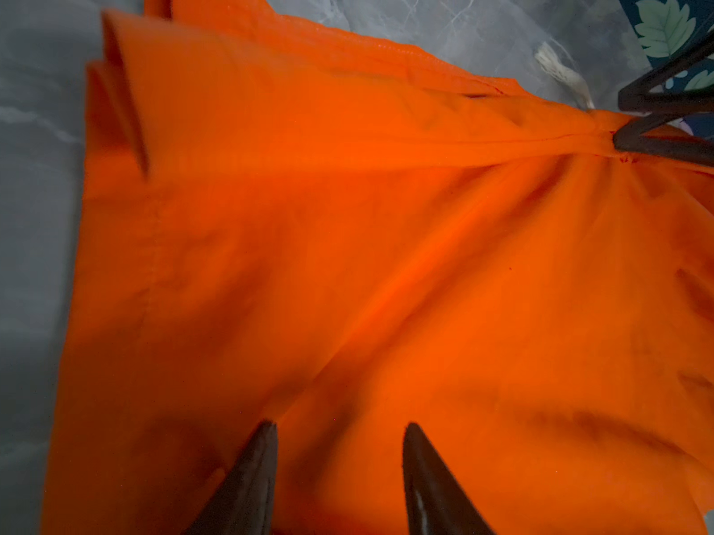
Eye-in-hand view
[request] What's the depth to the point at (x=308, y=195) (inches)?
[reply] 4.3
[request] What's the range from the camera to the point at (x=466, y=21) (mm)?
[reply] 203
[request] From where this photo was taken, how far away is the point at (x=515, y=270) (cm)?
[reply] 14.9
